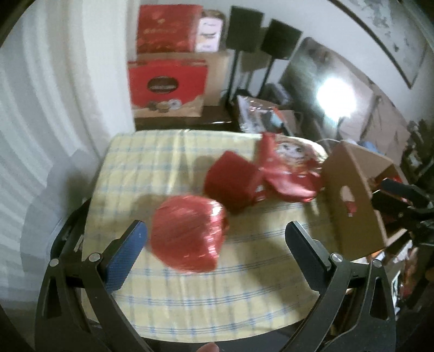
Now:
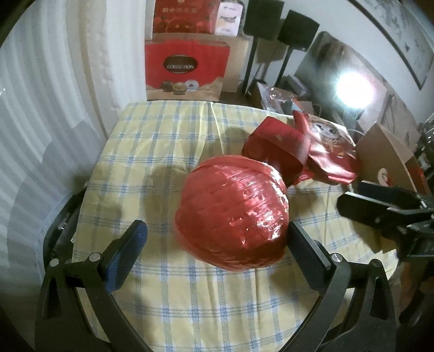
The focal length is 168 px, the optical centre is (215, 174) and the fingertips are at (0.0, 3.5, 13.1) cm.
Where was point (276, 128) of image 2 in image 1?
[231, 162]
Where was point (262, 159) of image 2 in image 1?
[215, 192]
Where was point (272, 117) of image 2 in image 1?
[230, 151]
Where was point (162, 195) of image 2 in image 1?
[144, 218]
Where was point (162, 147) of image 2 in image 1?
[143, 177]
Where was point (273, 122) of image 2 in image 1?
[229, 157]
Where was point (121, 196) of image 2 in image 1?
[115, 218]
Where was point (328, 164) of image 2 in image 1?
[286, 185]
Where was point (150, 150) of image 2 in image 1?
[134, 181]
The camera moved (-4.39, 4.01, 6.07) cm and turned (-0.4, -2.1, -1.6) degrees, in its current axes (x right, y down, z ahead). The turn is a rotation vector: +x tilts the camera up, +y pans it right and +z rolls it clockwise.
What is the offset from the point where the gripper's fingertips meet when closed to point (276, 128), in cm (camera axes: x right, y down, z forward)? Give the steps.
In image 1: (231, 162)
Lens distortion: too large to triangulate
Depth by eye ≈ 20.4 cm
Right of the camera ≈ 8.0 cm
Down from the camera ≈ -6.1 cm
Offset = (right, down, depth) - fingertips = (8.0, -6.1, 20.4) - (0.0, 3.5, 13.1) = (8.0, -9.6, 7.3) cm
Between the fingers? no
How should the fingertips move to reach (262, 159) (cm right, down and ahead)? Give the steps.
In image 1: (215, 192)
Lens distortion: small
With the camera's turn undone = (215, 192) rotated by (0.4, 2.1, 1.6) degrees = (221, 191)
Shift in x = 221 - 262 = -41 px
Pixels from centre = 221 - 215 = 6 px
Depth = (focal length · move right - pixels from centre · move ahead) / shift = (168 · (-4.39) - 6 · 6.07) / (-41) = (-737.52 - 36.42) / (-41) = -773.94 / (-41) = 18.9 cm
Right of the camera = (x - centre x) · depth / focal length = (262 - 215) · 18.9 / 168 = 5.3 cm
Down from the camera = (y - centre y) · depth / focal length = (159 - 174) · 18.9 / 168 = -1.7 cm
Offset = (right, down, depth) - fingertips = (5.3, -1.7, 18.9) - (0.0, 3.5, 13.1) = (5.3, -5.2, 5.8) cm
Between the fingers? no
